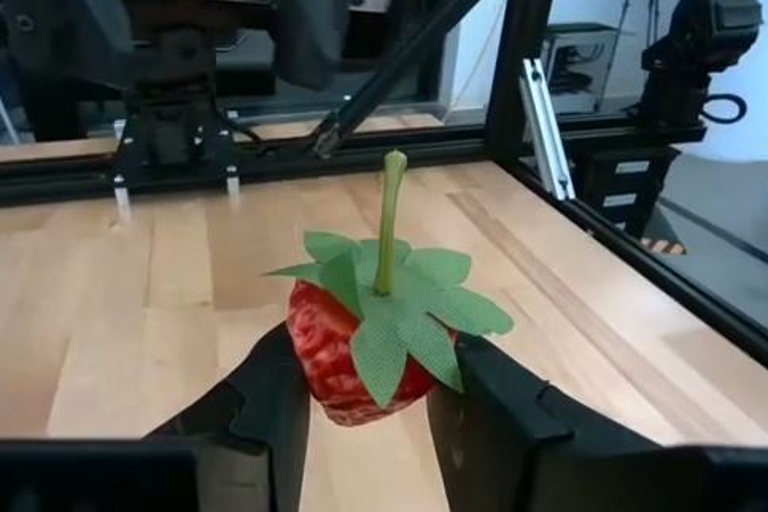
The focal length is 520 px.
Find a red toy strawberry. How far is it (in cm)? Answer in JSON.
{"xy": [384, 307], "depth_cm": 8.7}
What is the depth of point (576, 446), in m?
0.06
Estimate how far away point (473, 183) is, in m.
0.54
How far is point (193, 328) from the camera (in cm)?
34.3
